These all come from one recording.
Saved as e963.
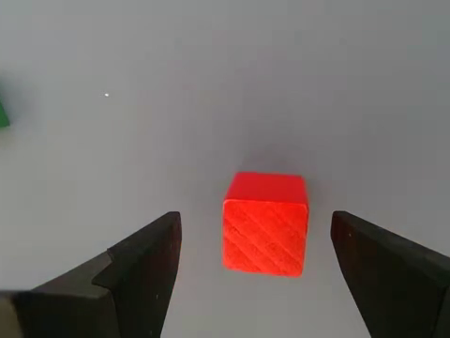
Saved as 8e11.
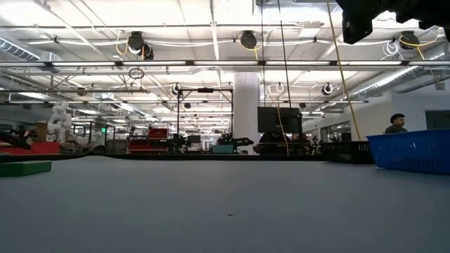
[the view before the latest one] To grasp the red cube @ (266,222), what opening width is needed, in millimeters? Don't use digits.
thirty-two millimetres
